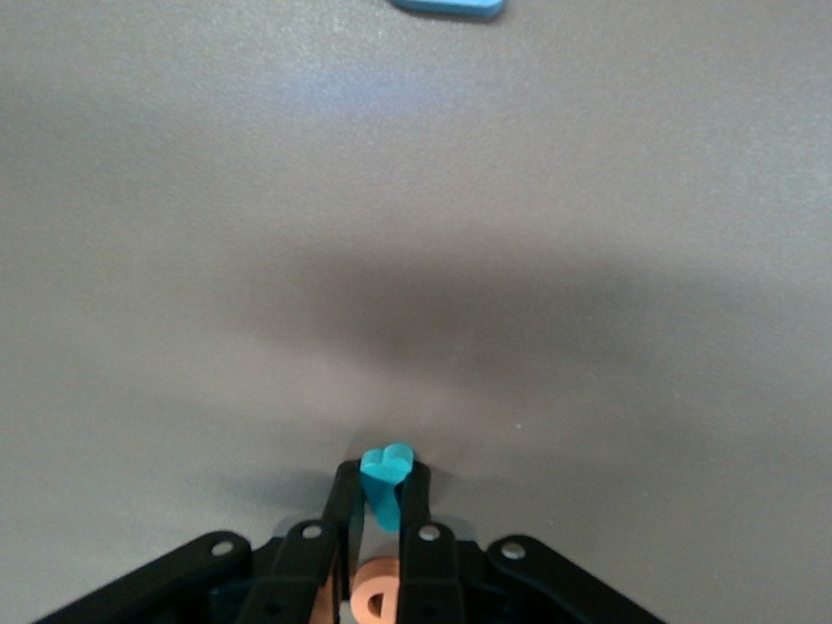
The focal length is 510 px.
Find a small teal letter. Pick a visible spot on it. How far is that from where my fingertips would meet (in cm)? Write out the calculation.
Where the fingertips would meet: pixel (386, 497), depth ~ 16.4 cm
Small teal letter: pixel (386, 475), depth ~ 14.8 cm
Forward = object depth - fingertip depth = 14.8 - 16.4 = -1.6 cm
Right of the fingertips ~ 0.1 cm
Down from the fingertips ~ -1.2 cm
Total distance = sqrt(forward**2 + right**2 + down**2) = sqrt((-1.6)**2 + 0.1**2 + (-1.2)**2) = 2.0 cm
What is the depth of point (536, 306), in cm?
14.3
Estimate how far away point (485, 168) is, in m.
0.133
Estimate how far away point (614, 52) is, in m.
0.124
